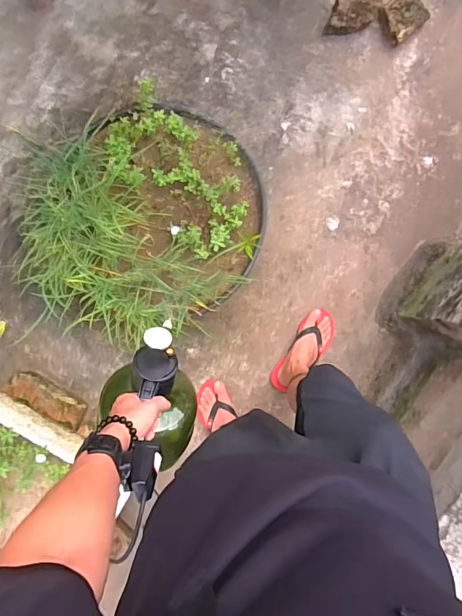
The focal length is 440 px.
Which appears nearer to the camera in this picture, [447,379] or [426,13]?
[447,379]

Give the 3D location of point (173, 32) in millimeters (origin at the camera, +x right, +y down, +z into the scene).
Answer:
(-172, -821, 1303)

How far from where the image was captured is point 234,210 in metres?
1.177

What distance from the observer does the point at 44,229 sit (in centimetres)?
105.8

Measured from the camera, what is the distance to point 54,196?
1064 millimetres

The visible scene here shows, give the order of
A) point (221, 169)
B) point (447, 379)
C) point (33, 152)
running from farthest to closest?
point (33, 152), point (221, 169), point (447, 379)

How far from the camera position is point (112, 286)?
108.7 centimetres

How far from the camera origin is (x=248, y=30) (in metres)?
1.324

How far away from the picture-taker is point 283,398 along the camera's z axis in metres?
1.319

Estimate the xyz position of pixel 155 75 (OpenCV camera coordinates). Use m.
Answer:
(-0.222, -0.685, 1.293)

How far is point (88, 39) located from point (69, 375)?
39.54 inches

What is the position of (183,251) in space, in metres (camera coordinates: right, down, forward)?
(-0.124, -0.147, 1.143)

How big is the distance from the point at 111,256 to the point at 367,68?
0.973 m

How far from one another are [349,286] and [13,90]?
115.6 centimetres

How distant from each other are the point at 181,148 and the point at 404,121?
0.705m

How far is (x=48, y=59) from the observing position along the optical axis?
1306 mm

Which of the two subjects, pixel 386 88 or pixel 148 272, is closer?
pixel 148 272

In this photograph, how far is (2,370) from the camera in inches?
51.99

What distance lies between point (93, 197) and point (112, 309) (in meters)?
0.275

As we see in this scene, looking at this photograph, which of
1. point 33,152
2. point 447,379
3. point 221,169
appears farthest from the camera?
point 33,152

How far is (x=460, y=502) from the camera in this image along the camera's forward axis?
626 mm

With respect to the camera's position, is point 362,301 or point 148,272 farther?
point 362,301

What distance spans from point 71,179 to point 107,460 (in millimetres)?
800
